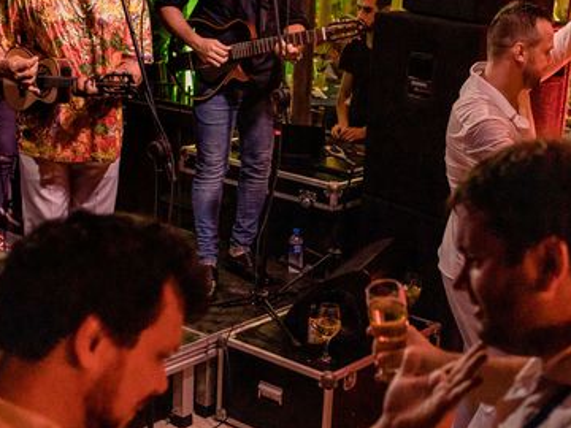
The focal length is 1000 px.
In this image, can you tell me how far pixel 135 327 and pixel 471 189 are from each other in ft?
1.77

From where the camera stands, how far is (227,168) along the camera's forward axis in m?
5.59

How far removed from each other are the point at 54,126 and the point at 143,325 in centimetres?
306

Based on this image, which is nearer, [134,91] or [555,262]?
[555,262]

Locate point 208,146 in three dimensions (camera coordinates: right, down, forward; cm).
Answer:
(-39, -34, 513)

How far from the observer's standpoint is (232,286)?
5263 millimetres

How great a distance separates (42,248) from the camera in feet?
4.61

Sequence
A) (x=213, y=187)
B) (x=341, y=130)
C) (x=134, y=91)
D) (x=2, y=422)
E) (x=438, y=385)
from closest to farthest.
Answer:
(x=2, y=422)
(x=438, y=385)
(x=134, y=91)
(x=213, y=187)
(x=341, y=130)

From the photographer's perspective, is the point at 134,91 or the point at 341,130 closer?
the point at 134,91

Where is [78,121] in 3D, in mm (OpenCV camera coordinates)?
(-891, -400, 4348)

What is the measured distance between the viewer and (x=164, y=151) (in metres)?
4.38

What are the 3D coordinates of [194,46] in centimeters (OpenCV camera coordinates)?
(-45, -83, 499)

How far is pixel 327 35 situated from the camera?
5142mm

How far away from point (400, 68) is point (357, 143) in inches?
48.1

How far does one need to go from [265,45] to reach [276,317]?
1.42 m

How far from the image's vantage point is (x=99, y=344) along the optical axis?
1383mm

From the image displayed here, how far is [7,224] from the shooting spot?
260 inches

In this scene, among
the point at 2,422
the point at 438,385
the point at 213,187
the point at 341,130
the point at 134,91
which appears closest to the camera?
the point at 2,422

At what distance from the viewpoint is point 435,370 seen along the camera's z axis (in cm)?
188

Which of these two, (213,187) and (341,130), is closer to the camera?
(213,187)

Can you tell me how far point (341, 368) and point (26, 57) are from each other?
6.15 feet

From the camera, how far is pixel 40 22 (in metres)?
4.29

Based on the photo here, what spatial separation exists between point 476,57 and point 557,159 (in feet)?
10.6
